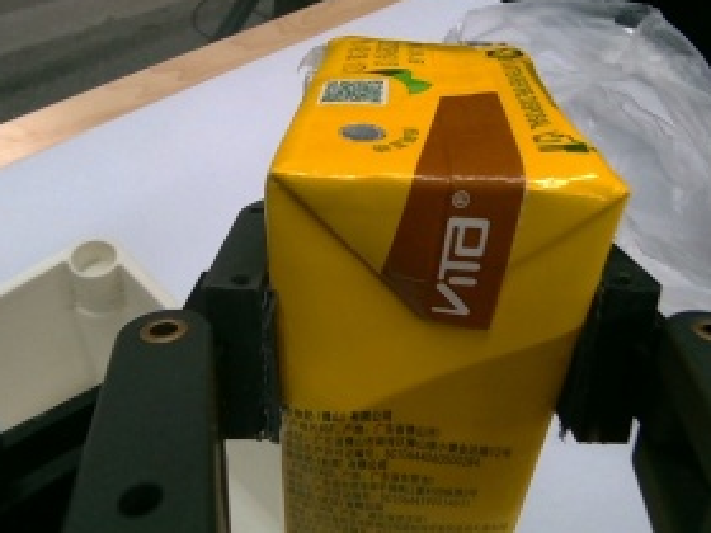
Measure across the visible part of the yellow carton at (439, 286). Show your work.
Actual size ≈ 4.2 cm
Edge pixels: (275, 286), (595, 286)
Size in the image = 595 - 275 = 320 px
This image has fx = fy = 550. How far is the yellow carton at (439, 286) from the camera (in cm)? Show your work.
Depth = focal length * actual size / size in the image = 550 * 4.2 / 320 = 7.2 cm
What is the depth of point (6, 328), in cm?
19.6
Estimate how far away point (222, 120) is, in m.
0.39
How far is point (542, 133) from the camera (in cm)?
7.6
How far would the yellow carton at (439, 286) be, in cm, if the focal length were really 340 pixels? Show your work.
Depth = focal length * actual size / size in the image = 340 * 4.2 / 320 = 4.5 cm
